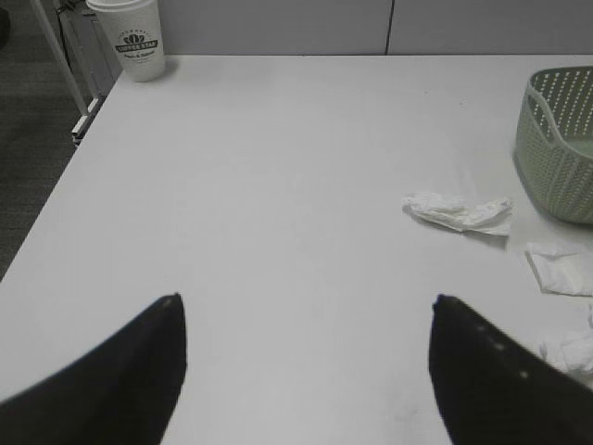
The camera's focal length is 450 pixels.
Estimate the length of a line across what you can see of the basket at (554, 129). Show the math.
Real size: about 15.5 cm
Edge pixels: (554, 69), (554, 215)
Apparent size = 215 - 69 = 146 px
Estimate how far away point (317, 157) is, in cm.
52.9
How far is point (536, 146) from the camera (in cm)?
44.1
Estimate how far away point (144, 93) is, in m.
0.619
